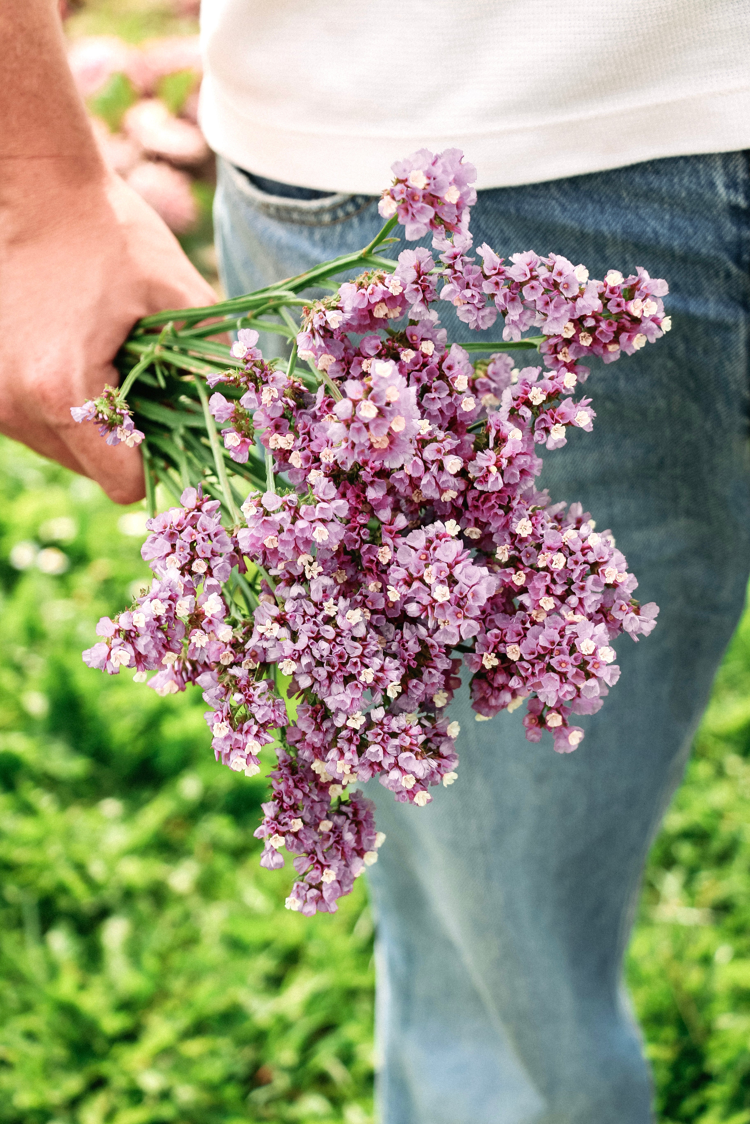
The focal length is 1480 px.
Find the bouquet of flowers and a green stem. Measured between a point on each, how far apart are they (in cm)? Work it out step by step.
Bouquet of flowers: pixel (377, 515), depth ≈ 66.4 cm
Green stem: pixel (269, 291), depth ≈ 74.8 cm
Gap across the image ≈ 12.8 cm
Depth gap = 74.8 − 66.4 = 8.4 cm
Straight-line distance = √(gap across the image² + depth gap²) = √(12.8² + 8.4²) = 15.3 cm
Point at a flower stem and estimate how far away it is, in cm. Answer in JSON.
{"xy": [216, 451], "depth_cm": 71.4}
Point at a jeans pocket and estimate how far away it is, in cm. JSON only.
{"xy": [296, 206], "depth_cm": 86.4}
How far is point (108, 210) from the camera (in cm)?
84.7
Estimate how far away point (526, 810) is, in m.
1.001
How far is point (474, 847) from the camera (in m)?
1.001
